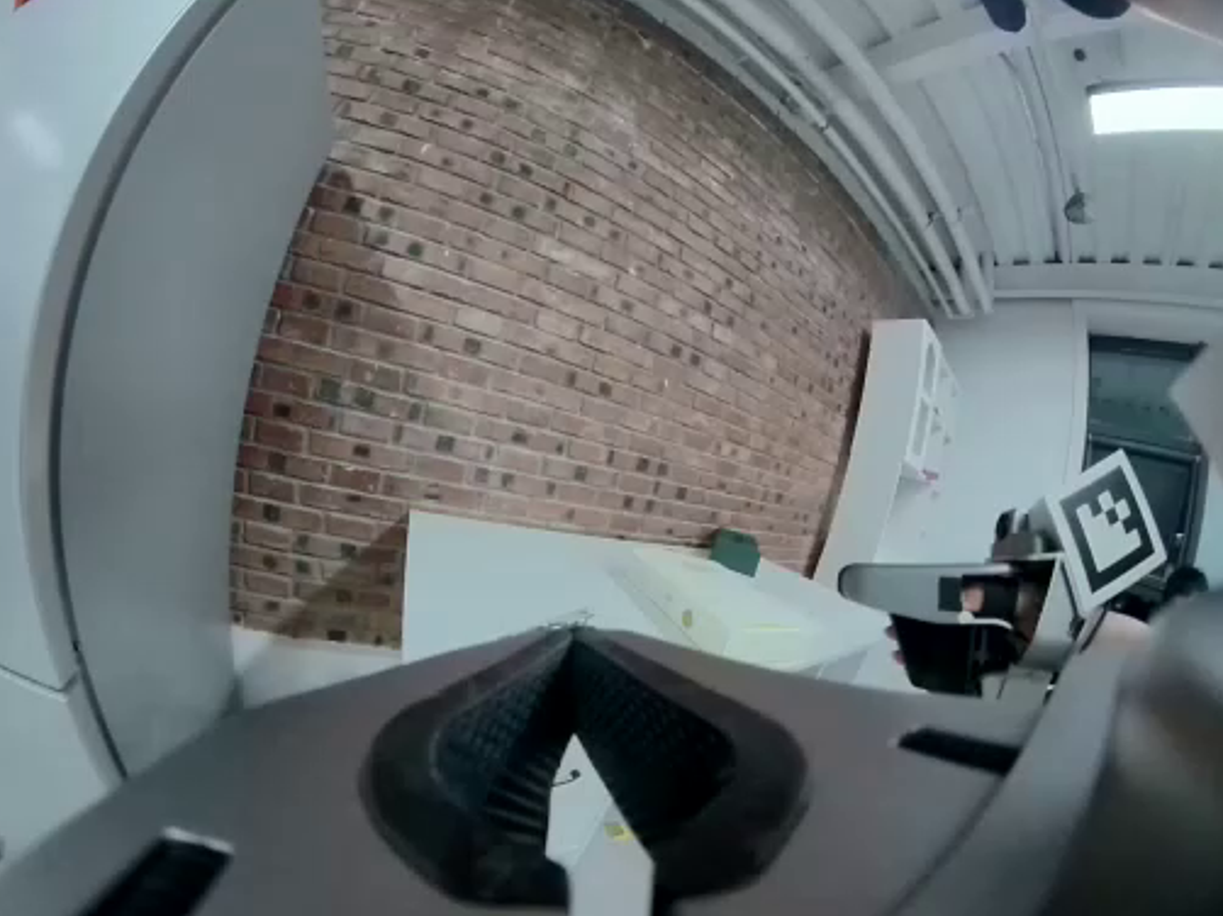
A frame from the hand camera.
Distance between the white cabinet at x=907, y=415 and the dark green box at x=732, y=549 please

about 116.3cm

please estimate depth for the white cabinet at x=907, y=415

about 129.8cm

